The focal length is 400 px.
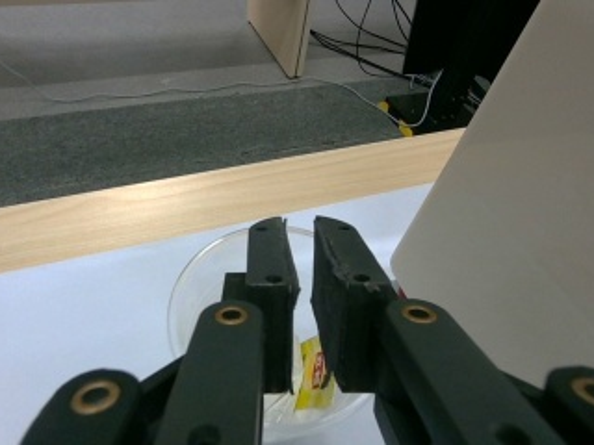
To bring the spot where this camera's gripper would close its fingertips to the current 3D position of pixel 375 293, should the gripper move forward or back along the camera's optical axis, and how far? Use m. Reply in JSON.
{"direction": "back", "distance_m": 0.035}

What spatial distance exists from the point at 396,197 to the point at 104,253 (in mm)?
212

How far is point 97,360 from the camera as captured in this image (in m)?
0.198

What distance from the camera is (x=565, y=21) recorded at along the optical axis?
12.2 cm

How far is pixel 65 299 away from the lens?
0.217 metres

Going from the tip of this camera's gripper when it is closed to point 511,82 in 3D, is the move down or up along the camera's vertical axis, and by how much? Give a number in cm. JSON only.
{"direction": "up", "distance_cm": 5.5}

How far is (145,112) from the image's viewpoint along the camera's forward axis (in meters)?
1.367

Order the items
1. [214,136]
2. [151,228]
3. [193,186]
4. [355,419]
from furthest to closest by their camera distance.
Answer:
[214,136] > [193,186] > [151,228] > [355,419]

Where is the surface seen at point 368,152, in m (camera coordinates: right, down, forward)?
(0.065, -0.064, 0.379)

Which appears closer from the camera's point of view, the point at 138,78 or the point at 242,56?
the point at 138,78

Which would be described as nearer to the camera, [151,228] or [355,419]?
[355,419]

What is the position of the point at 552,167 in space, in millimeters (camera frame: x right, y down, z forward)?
(81, -17, 134)

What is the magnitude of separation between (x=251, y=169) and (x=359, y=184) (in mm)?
92

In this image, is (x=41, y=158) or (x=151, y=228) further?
(x=41, y=158)

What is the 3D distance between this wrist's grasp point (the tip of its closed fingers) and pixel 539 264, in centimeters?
8.8

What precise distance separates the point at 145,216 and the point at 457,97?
1367mm

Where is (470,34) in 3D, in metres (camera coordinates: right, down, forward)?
(0.532, -0.581, 1.276)

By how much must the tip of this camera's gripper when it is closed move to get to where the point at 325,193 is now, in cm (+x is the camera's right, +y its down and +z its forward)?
(2.2, -3.1, 21.8)

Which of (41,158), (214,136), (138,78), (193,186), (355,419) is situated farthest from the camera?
(138,78)

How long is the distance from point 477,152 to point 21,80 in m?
1.695

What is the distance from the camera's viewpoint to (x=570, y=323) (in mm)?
138

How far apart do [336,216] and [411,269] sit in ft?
0.290

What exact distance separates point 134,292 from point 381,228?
0.557 ft

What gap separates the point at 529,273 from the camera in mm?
148

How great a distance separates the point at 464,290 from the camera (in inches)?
7.08

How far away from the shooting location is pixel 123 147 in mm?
1236

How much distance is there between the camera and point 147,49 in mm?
1639
